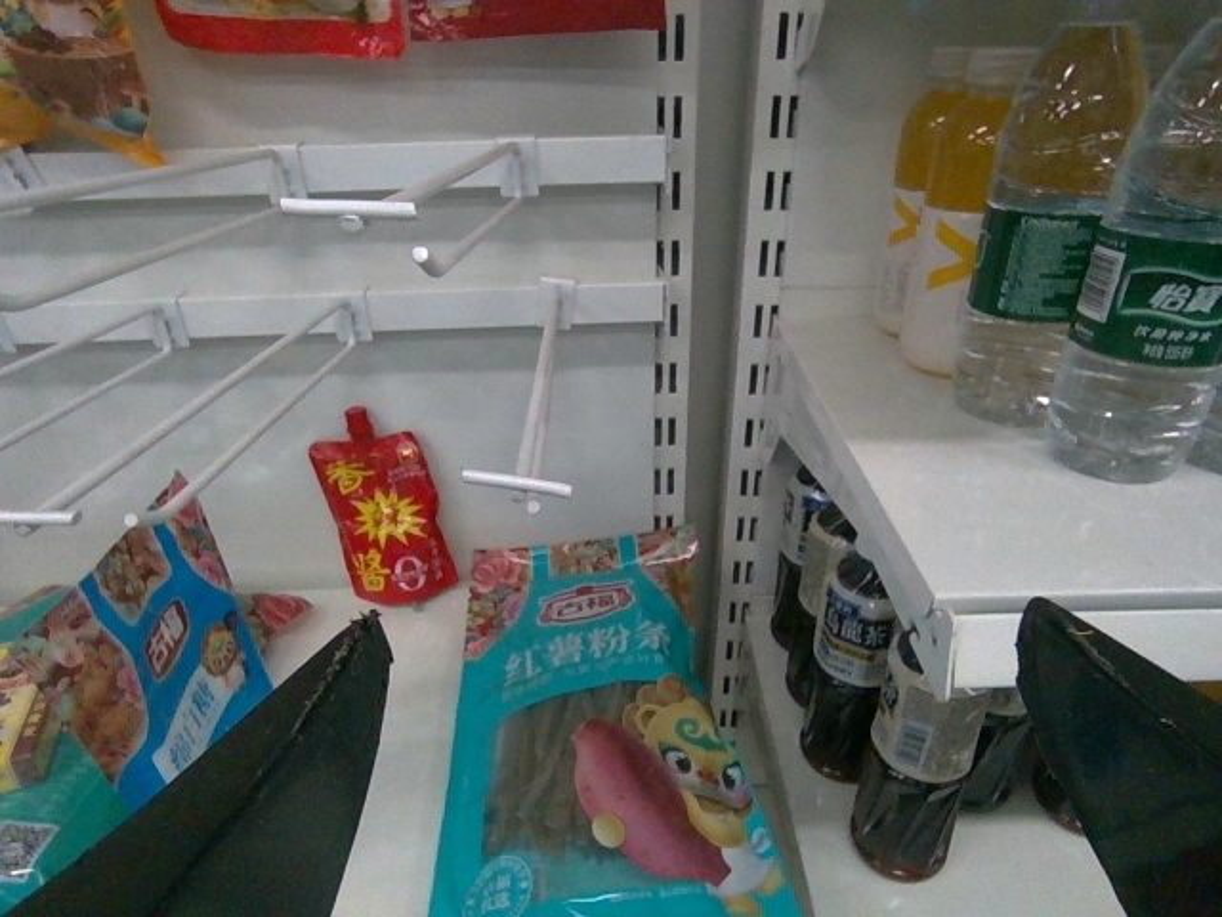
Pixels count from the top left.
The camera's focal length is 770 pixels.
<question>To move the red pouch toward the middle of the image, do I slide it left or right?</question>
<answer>Right</answer>
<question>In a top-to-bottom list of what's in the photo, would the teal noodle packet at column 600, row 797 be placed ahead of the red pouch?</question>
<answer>No</answer>
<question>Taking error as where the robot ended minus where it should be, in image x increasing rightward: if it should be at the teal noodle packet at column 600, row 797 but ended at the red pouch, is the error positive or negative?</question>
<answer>Negative</answer>
